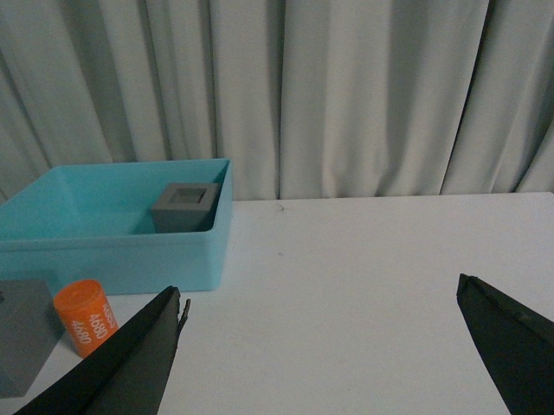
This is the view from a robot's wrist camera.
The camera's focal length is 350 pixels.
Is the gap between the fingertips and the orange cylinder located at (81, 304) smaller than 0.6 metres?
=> yes
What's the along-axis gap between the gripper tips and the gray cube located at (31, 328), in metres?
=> around 0.176 metres
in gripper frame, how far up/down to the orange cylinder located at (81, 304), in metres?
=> down by 0.188 metres
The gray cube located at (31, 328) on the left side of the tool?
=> yes
